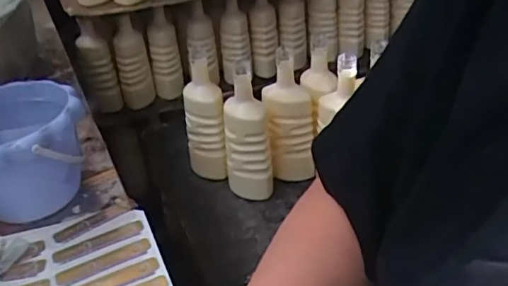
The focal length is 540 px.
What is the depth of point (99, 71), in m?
1.294
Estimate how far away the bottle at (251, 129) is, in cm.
97.1
